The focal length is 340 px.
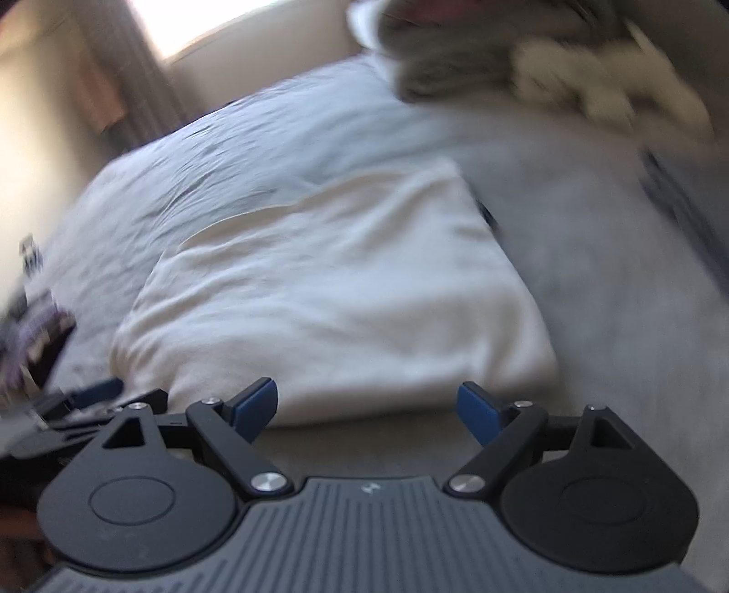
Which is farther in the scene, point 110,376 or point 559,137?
point 559,137

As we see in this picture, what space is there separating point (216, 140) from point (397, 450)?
34.60 inches

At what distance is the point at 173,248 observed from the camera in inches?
15.08

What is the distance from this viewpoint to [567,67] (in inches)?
12.64

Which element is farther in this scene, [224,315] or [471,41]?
[471,41]

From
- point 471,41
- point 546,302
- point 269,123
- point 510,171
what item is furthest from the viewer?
point 269,123

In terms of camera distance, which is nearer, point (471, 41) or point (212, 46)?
point (471, 41)

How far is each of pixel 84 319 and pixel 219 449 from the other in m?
0.484

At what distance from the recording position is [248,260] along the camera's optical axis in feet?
1.009

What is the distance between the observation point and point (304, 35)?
1.714 meters

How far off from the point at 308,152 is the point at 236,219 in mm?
188

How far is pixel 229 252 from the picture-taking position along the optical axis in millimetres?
322

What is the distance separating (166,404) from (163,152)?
3.768 feet

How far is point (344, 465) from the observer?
16.6cm

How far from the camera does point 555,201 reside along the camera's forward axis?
10.34 inches

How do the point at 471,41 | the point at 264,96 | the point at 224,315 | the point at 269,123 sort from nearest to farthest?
the point at 224,315 < the point at 471,41 < the point at 269,123 < the point at 264,96

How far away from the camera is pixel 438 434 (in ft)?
0.550

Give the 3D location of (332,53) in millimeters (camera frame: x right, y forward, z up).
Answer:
(-235, 1826, 1676)

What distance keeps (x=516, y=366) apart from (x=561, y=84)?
1.396ft

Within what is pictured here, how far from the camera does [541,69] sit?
0.351 metres

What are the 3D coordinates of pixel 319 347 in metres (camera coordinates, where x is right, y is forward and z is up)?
(-0.029, 0.204, -0.027)

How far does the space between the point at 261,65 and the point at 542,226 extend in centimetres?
239.9

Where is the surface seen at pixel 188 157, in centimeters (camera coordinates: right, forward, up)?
(-47.5, 74.9, 38.6)
